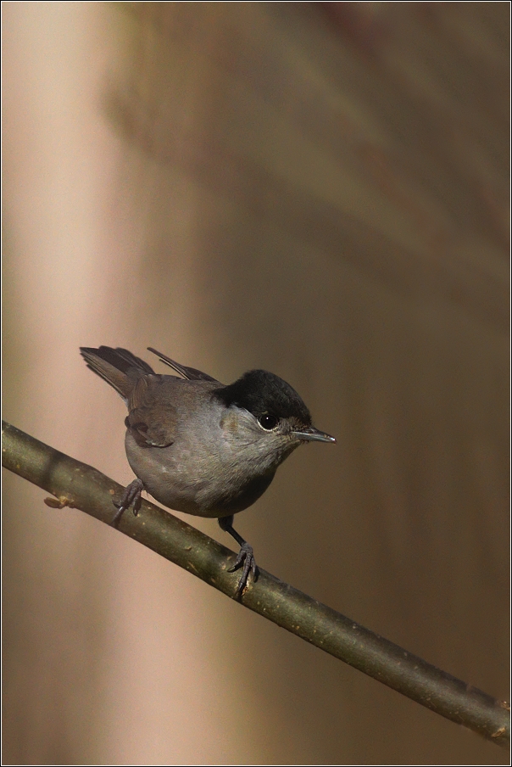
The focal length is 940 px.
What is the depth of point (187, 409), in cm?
31.4
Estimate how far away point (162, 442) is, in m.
0.306
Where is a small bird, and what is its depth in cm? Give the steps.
Pixel: (204, 438)
Opposite edges: (80, 349), (270, 478)
Size in pixels = √((270 - 80)² + (478 - 349)²) = 230 px
Physical size ≈ 7.0 cm
Depth = focal length × physical size / size in pixels = 940 × 7.0 / 230 = 28.6 cm
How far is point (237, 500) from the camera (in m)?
0.279
